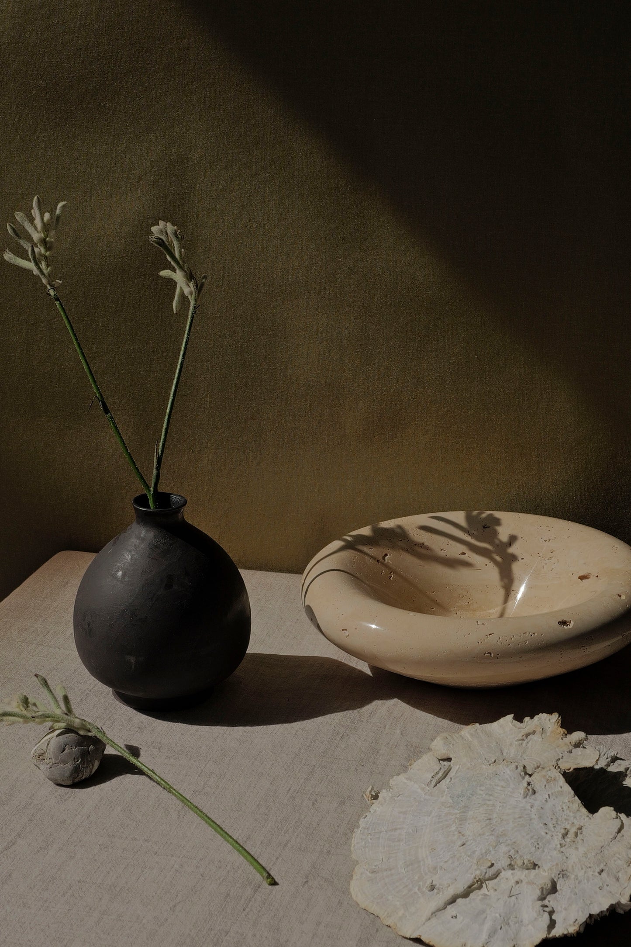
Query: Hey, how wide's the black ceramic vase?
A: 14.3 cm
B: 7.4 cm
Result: A
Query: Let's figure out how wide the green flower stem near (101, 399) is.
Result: 0.5 cm
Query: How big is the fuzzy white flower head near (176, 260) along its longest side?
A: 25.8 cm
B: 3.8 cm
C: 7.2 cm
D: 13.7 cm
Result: C
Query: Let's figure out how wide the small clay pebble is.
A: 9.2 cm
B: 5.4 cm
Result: B
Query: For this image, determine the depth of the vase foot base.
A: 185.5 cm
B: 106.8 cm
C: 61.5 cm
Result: B
